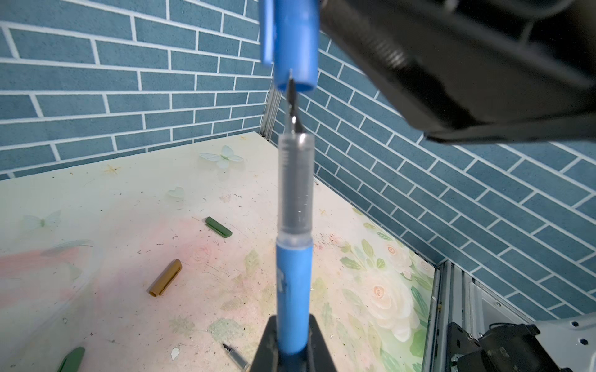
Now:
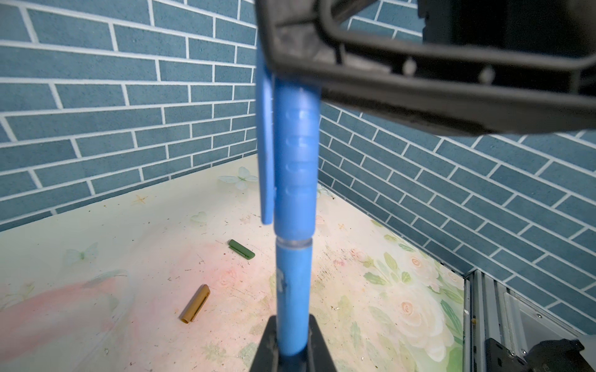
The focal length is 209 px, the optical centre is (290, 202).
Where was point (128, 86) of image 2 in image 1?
[98, 42]
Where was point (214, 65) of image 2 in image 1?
[198, 31]
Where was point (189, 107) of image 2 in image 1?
[169, 75]
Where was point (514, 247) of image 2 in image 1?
[483, 240]
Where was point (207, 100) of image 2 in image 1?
[189, 69]
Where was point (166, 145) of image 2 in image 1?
[142, 114]
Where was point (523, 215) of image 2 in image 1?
[493, 210]
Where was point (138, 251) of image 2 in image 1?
[107, 222]
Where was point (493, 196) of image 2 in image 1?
[468, 190]
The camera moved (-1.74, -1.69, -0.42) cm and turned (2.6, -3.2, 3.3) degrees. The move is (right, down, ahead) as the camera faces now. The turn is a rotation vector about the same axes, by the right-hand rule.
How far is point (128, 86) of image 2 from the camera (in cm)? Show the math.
In image 1: (98, 42)
Lens distortion: small, but non-square pixels can throw off triangulation
Estimated depth ≈ 37.6 cm
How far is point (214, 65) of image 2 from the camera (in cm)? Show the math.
In image 1: (198, 31)
Lens distortion: small, but non-square pixels can throw off triangulation
Estimated depth ≈ 47.5 cm
